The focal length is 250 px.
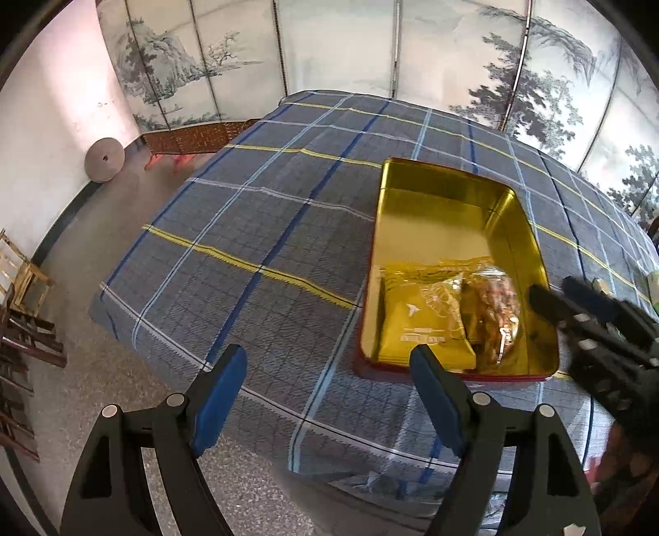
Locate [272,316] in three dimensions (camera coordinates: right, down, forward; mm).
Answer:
(-49, 32, 220)

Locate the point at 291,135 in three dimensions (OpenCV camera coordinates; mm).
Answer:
(-66, -261, 403)

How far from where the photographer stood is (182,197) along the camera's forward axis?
0.326 m

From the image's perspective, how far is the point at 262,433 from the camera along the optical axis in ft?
0.540

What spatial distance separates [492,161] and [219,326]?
1.655 feet

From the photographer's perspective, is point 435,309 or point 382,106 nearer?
point 435,309

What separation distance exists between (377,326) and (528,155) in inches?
22.75

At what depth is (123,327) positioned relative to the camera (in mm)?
218

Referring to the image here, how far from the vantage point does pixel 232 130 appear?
49.26 inches

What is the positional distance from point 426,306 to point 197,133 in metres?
1.777

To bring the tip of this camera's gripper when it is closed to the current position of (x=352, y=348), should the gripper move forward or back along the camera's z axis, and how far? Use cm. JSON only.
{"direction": "forward", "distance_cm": 7.4}

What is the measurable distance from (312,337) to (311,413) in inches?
2.51

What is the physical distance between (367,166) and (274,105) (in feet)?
3.473

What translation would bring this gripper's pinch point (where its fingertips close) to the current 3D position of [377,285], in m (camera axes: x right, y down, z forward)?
(0.038, -0.030, 0.064)

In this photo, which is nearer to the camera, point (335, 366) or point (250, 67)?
point (335, 366)

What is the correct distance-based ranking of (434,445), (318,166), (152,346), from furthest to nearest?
(318,166) > (152,346) > (434,445)

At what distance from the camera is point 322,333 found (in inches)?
8.31

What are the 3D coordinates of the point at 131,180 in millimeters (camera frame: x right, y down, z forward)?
(-1704, -862, 1581)

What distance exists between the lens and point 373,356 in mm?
166

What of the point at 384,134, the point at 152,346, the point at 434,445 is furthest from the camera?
the point at 384,134

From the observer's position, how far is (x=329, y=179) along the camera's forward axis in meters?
0.323

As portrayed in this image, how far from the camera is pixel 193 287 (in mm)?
241

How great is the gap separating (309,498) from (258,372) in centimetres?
20.0

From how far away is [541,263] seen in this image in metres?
0.183

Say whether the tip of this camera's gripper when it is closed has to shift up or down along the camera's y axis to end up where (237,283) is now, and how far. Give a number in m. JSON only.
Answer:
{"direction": "up", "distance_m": 0.032}

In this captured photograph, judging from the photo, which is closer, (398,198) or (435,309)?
(435,309)

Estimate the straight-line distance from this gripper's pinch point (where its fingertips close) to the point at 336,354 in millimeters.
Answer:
75
